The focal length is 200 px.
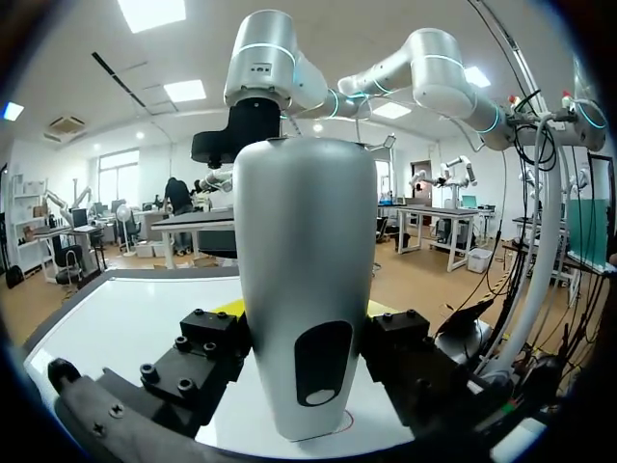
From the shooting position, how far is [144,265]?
2.382 m

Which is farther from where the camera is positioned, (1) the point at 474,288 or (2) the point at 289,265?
(1) the point at 474,288

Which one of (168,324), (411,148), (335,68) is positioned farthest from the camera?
(411,148)

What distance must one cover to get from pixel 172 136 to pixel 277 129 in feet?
16.757

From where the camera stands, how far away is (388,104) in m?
3.071

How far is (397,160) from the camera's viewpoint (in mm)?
5423

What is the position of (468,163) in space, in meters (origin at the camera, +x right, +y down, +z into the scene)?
(2.358, -0.911, 2.198)

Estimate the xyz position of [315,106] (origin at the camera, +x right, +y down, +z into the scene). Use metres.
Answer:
(0.016, -0.229, 0.345)

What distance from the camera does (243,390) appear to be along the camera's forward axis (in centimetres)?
14.3

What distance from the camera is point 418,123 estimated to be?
12.475ft

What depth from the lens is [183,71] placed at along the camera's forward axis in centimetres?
168.5

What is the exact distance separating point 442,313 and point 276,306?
183.8 cm

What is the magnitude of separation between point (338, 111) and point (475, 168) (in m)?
5.240

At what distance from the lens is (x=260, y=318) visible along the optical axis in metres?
0.075

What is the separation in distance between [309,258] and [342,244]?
1.2 cm

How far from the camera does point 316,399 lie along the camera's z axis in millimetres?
75

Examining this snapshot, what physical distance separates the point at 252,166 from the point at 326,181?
0.026 metres

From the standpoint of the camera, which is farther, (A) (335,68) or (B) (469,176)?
(B) (469,176)

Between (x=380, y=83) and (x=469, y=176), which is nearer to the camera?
(x=380, y=83)

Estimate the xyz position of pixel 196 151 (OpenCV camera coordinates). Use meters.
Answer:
(-0.133, -0.088, 0.207)

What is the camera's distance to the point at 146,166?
12.824ft

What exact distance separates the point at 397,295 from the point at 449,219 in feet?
6.817

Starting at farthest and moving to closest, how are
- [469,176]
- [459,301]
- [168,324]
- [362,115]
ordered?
[469,176] > [459,301] > [362,115] > [168,324]
